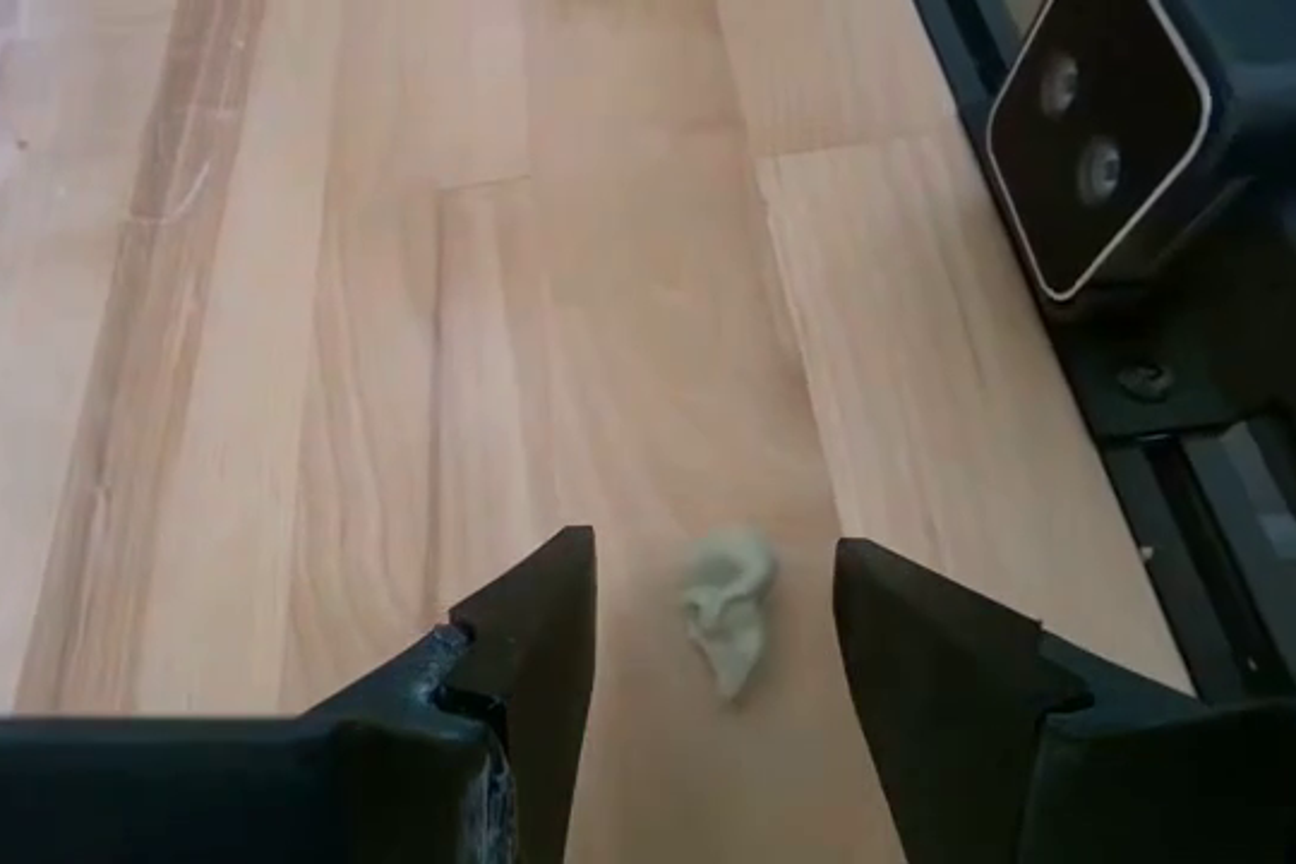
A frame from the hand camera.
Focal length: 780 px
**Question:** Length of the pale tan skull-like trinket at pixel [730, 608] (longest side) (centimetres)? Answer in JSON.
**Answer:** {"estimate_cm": 2.4}

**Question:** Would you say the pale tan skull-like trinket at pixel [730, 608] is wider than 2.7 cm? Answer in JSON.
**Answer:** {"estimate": false}

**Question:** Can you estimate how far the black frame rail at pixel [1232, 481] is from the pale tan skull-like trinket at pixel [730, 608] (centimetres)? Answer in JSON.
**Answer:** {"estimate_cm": 8.1}

